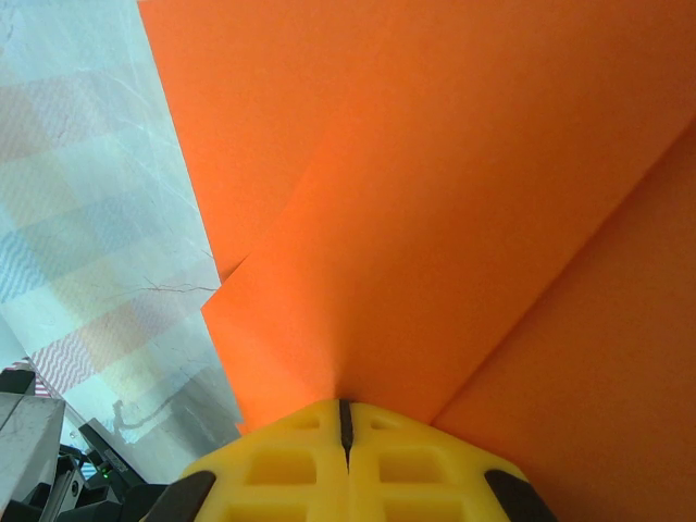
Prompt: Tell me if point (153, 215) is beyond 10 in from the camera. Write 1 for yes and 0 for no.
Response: 0

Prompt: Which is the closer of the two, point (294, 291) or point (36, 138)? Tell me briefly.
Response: Point (294, 291) sits closer.

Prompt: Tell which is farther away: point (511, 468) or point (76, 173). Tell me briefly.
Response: The farther one is point (76, 173).

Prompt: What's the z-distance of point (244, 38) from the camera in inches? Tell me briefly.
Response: Approximately 2.4 in.

